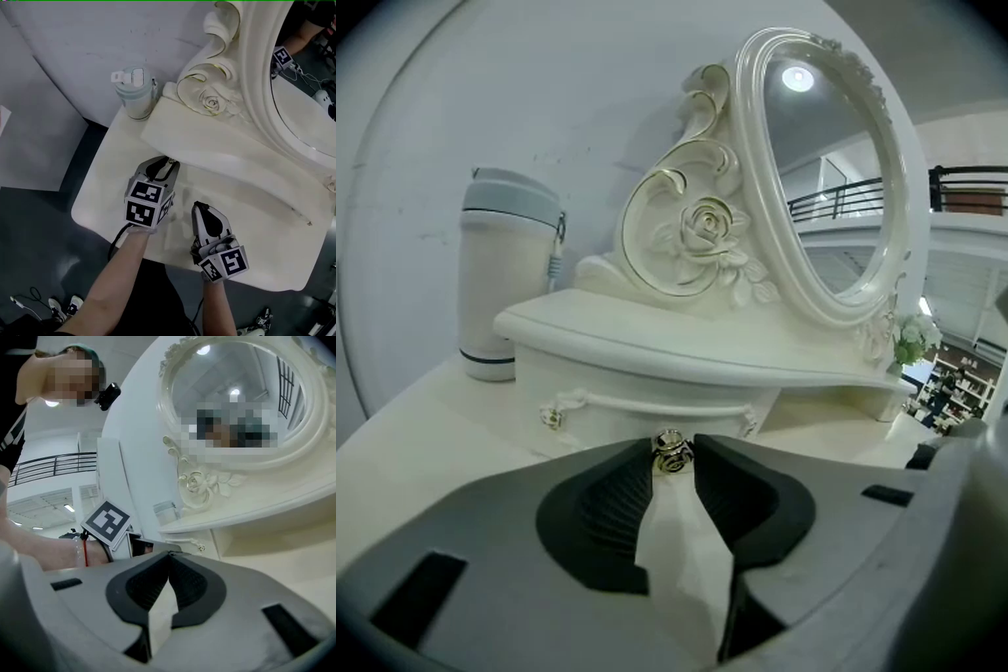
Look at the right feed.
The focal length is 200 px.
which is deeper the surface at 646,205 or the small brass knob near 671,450 the surface at 646,205
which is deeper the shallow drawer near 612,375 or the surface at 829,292 the surface at 829,292
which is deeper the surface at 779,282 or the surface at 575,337 the surface at 779,282
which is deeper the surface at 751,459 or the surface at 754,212 the surface at 754,212
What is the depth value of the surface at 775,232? about 206 mm
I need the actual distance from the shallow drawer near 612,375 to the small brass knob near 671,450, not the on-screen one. about 54 mm
